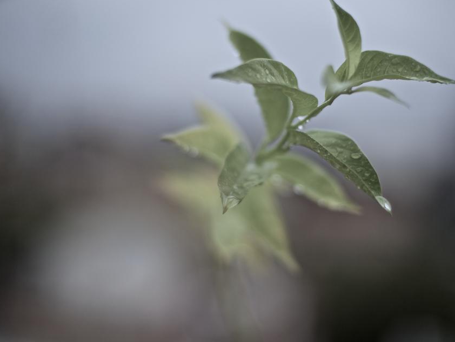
Prompt: Estimate the real-world distance between the wet leaf near <390, 69> and the green stem near <294, 127>. [mm] Answer in a sentence.
Response: I'd say 46 mm.

